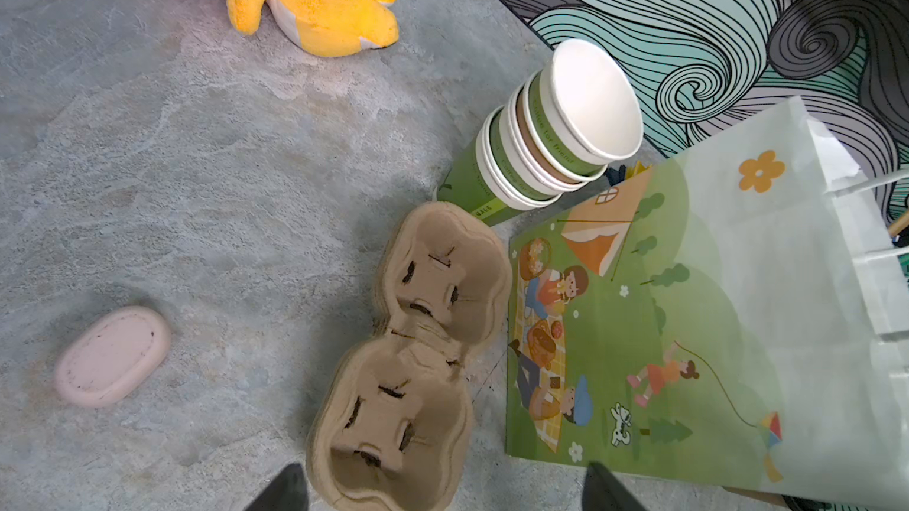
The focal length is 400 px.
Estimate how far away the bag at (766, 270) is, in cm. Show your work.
Actual size ≈ 21.7 cm
Edges: (734, 487), (792, 99)
Size in the image = sqrt((792 - 734)^2 + (487 - 99)^2) = 392 px
Distance from the camera = focal length * actual size / size in the image = 400 * 21.7 / 392 = 22.1 cm
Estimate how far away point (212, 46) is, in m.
0.338
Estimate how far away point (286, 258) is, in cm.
32.1
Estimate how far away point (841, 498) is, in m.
0.186
